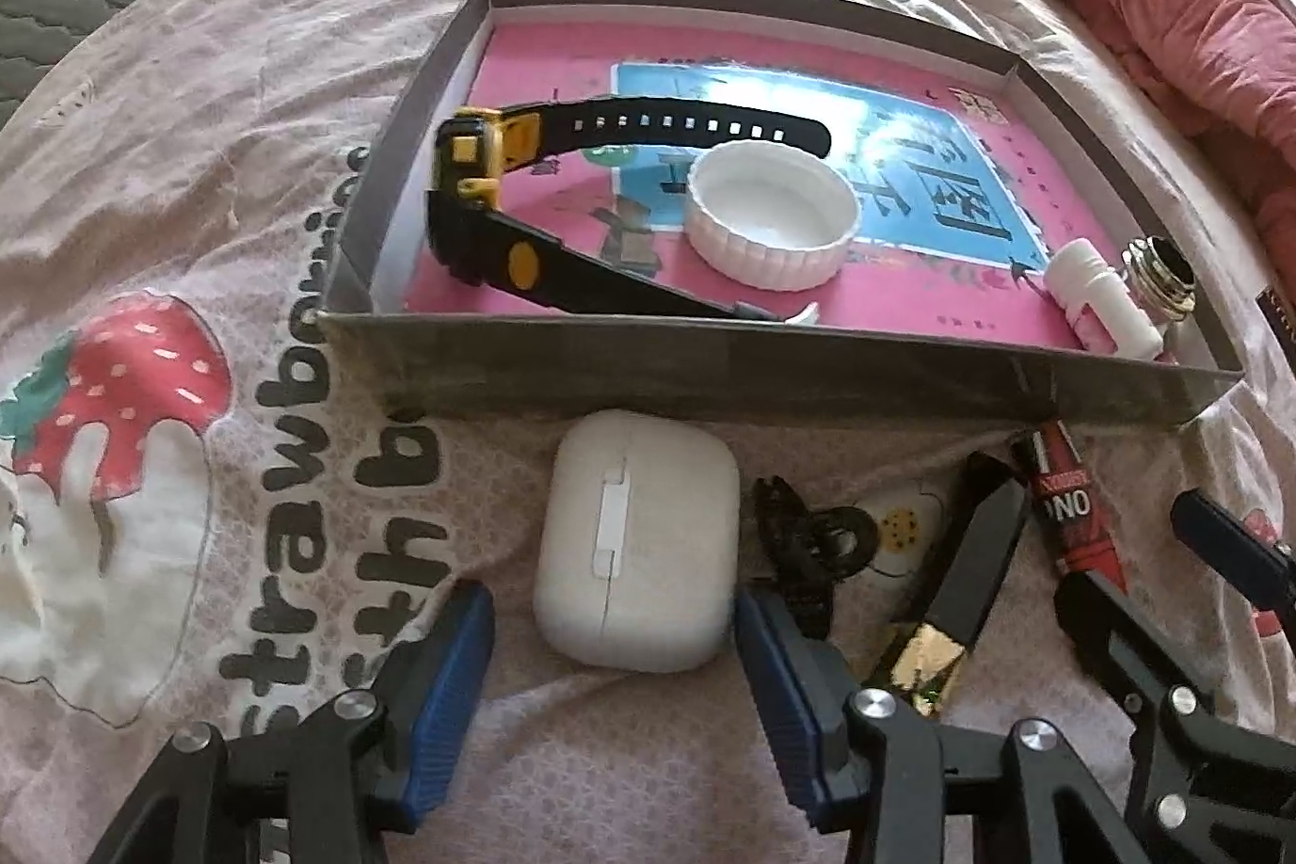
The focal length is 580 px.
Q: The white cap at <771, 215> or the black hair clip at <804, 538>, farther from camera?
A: the white cap
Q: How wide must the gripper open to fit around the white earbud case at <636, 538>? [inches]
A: 1.6 in
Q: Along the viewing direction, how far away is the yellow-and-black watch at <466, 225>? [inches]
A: 4.9 in
